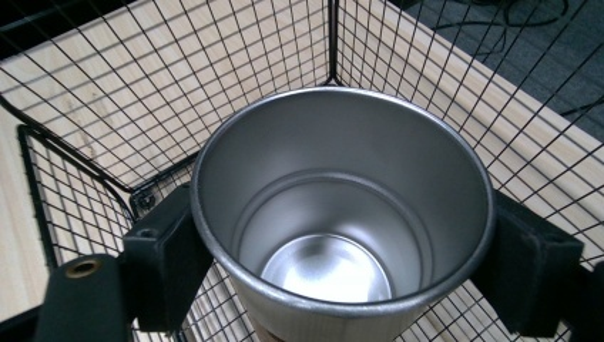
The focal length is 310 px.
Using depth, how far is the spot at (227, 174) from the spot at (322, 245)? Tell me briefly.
Estimated: 5.9 cm.

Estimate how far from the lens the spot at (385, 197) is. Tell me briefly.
11.1 cm from the camera.

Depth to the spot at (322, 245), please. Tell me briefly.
Around 13.0 cm.

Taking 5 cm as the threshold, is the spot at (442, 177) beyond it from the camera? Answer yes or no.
yes

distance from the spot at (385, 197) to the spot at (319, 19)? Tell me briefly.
28.5 cm

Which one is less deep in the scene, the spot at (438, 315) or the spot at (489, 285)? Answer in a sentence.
Pretty sure it's the spot at (489, 285).

